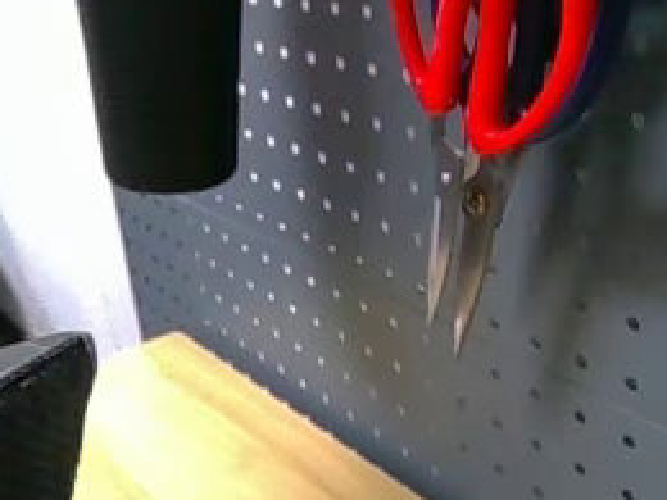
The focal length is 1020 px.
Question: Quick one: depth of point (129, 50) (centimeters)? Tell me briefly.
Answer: From the viewpoint of this photo, point (129, 50) is 42.5 cm away.

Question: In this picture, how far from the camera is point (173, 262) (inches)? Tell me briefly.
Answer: From the viewpoint of this photo, point (173, 262) is 28.7 in away.

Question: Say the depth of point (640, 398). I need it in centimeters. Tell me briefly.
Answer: Point (640, 398) lies at roughly 38.4 cm from the camera.

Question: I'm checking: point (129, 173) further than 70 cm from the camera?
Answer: no

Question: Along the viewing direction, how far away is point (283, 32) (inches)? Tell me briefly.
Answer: From where the picture was taken, point (283, 32) is about 19.7 in away.

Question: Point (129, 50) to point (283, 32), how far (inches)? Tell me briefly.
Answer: Measured point to point, point (129, 50) and point (283, 32) are 3.9 in apart.

